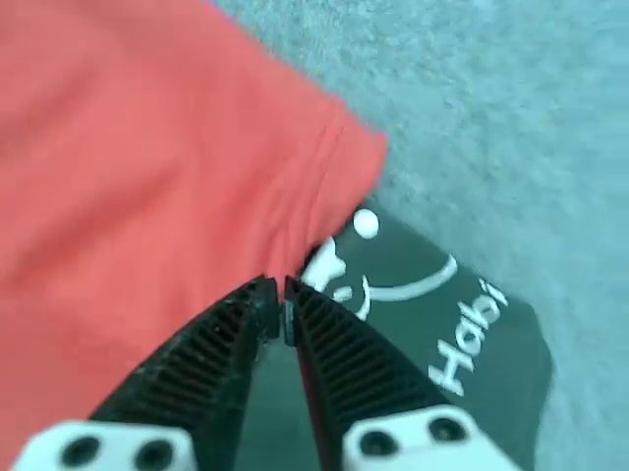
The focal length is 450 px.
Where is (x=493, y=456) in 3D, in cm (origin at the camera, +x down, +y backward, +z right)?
(3.8, -7.4, 3.1)

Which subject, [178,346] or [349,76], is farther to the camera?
[349,76]

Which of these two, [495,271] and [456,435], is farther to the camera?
[495,271]

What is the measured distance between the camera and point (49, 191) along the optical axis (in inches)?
6.51

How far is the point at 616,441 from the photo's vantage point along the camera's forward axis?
0.311 meters

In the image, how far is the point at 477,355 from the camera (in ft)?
0.744

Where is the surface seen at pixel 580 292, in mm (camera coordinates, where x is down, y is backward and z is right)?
(39, -275, 167)

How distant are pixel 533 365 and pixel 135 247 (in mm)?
210

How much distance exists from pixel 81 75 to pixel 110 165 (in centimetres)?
3.4

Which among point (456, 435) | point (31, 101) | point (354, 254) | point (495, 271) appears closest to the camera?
point (456, 435)

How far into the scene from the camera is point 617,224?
0.277 m

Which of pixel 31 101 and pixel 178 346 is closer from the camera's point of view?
pixel 178 346

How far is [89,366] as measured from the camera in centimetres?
17.6

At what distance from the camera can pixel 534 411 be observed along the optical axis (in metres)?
0.245

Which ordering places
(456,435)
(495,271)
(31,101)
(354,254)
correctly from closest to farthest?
(456,435), (31,101), (354,254), (495,271)

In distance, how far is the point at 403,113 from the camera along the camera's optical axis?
217 mm

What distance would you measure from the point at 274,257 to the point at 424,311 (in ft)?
0.266

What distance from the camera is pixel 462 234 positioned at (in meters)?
0.238

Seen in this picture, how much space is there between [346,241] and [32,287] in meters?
0.125

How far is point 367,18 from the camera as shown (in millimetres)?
205

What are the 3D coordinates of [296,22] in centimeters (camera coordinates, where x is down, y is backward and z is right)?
(-9.0, -19.4, -0.5)

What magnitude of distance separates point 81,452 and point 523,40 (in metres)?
0.258

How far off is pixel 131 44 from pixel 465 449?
0.174m
